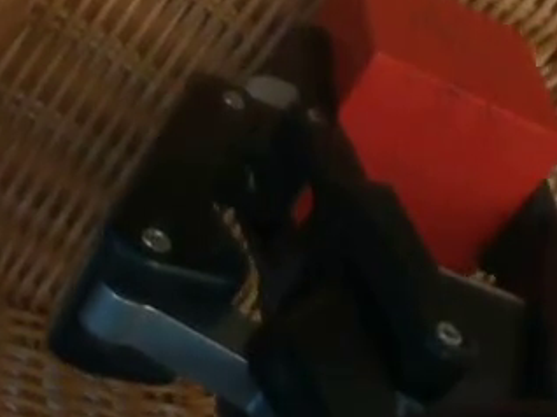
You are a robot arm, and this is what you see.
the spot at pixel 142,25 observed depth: 28.9 cm
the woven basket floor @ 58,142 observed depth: 30.1 cm
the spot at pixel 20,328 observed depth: 32.3 cm
